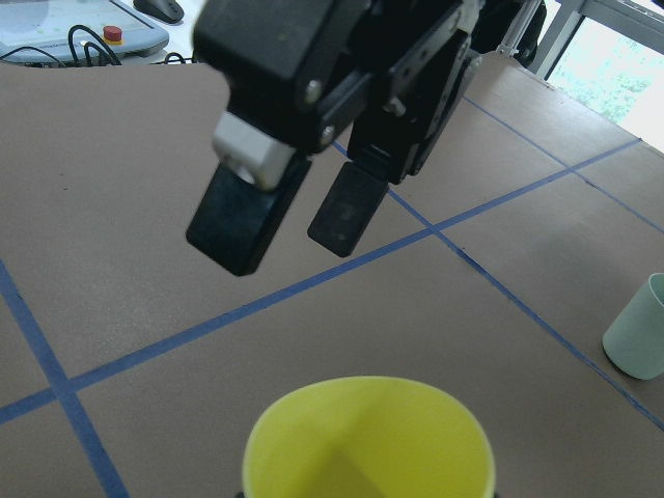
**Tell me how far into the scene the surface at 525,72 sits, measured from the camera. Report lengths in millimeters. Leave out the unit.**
1161

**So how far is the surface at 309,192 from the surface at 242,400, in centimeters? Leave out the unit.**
27

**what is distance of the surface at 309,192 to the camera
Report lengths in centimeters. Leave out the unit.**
53

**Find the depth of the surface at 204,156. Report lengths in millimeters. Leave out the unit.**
524

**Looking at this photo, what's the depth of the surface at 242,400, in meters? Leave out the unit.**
0.33

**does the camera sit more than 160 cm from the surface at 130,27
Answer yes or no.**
No.

